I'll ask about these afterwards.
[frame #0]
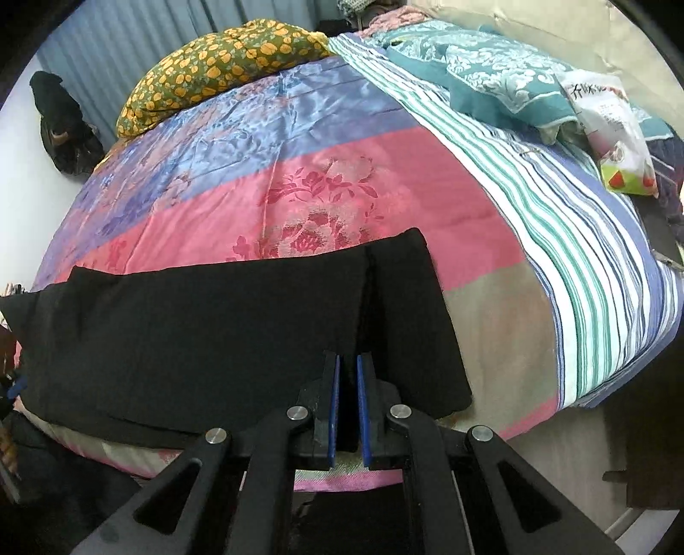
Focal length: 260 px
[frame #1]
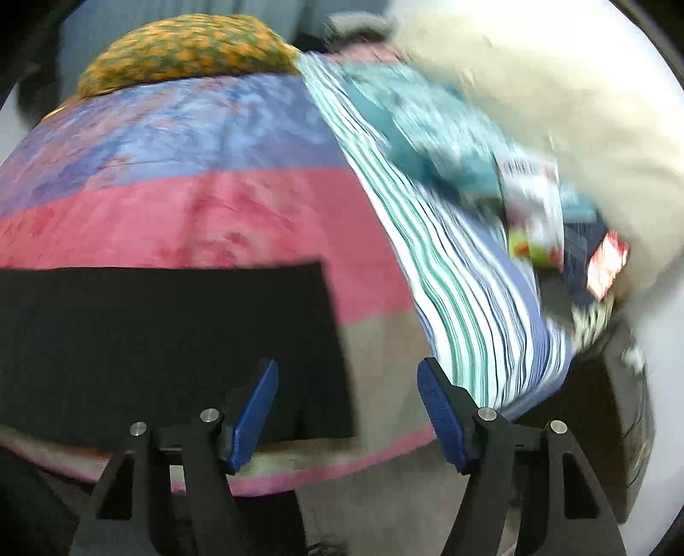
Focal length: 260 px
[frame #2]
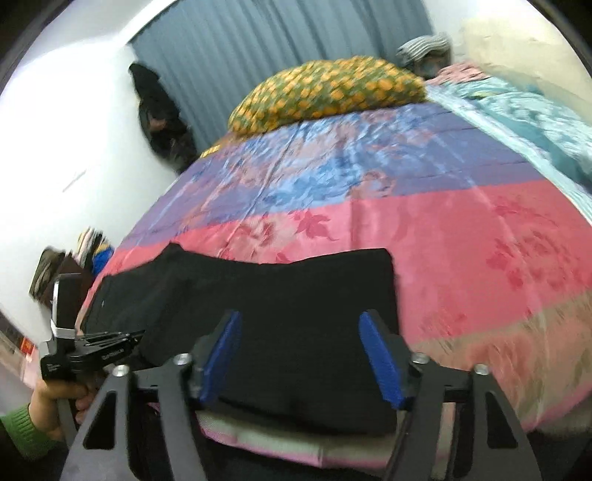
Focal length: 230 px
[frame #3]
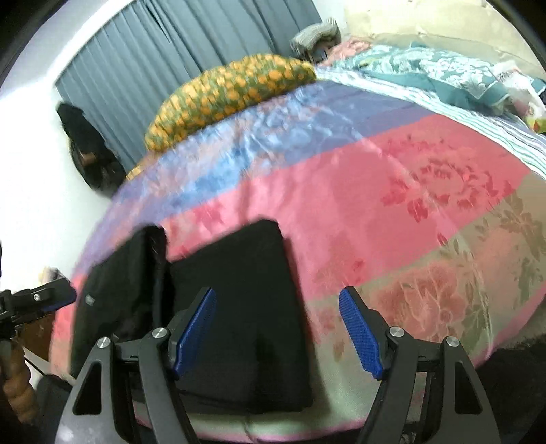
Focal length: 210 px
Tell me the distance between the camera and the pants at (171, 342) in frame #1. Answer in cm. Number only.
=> 17.4
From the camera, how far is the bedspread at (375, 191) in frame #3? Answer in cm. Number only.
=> 22.1
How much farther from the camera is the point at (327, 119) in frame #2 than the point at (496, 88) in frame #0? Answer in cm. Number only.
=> 61.8
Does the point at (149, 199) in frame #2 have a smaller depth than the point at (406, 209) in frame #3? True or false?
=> false
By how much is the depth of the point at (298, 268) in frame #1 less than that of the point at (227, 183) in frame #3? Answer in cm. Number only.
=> 14.0
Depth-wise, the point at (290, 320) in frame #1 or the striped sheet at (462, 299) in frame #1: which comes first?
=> point at (290, 320) in frame #1
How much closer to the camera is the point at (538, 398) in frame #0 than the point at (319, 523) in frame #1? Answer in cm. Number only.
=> 30.6
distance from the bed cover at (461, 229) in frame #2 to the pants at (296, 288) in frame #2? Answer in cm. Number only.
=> 22.6
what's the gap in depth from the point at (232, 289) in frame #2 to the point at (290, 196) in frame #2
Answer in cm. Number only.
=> 17.6
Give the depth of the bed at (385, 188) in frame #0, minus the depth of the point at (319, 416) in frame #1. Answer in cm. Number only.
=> 7.6
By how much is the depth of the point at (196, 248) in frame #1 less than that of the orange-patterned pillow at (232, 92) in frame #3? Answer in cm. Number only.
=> 56.2
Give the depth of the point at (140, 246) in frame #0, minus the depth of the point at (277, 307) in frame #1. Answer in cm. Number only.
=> 8.5
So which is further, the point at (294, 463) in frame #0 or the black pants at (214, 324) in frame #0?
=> black pants at (214, 324) in frame #0
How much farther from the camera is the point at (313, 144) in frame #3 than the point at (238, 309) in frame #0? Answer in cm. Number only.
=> 17.8
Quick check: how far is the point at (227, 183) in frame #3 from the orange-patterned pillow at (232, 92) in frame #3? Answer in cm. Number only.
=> 69.3
